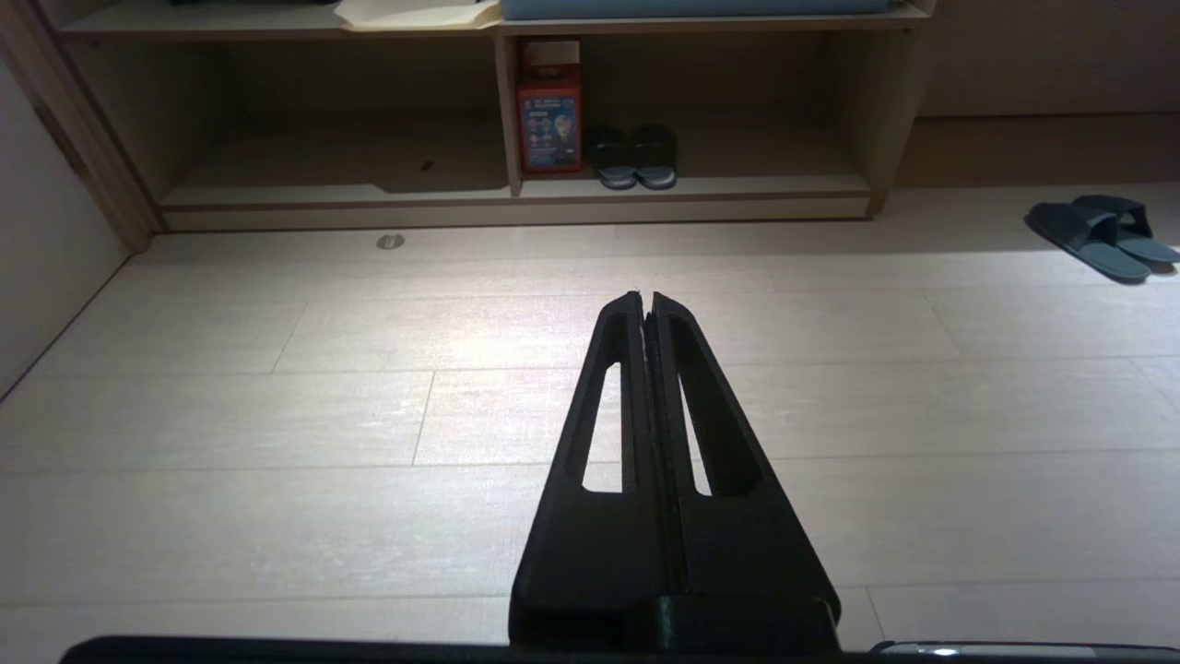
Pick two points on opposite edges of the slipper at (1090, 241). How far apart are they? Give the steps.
True size ≈ 10.8 cm
Opposite edges: (1079, 259), (1108, 212)
Size in the image = √((1108 - 1079)² + (259 - 212)²) = 55 px
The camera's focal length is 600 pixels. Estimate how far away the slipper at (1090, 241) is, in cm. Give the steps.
Depth = focal length · true size / size in the image = 600 · 10.8 / 55 = 117.8 cm
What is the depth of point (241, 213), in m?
1.322
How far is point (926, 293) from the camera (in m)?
1.181
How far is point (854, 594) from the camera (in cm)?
74.3
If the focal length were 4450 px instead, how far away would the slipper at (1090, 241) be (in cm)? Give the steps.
Depth = focal length · true size / size in the image = 4450 · 10.8 / 55 = 873.8 cm
